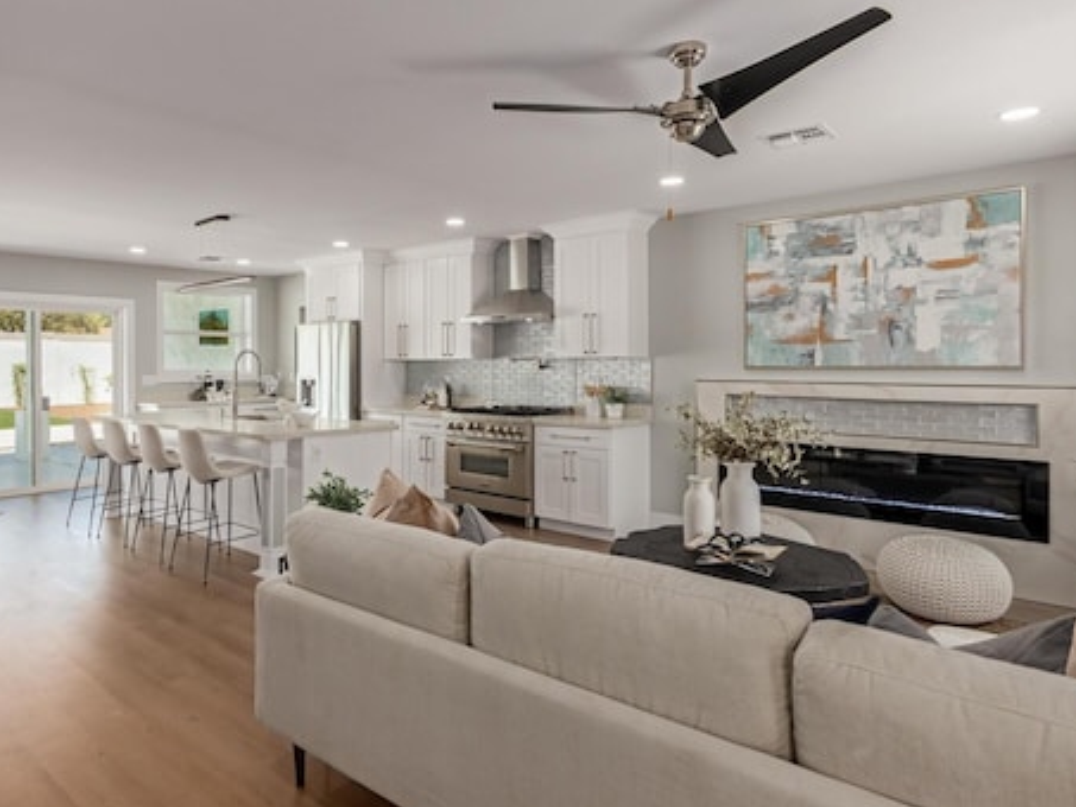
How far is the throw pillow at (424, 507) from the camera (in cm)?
268.6
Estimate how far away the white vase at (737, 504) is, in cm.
325.0
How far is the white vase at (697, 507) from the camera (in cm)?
325.2
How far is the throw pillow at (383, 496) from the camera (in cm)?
290.2
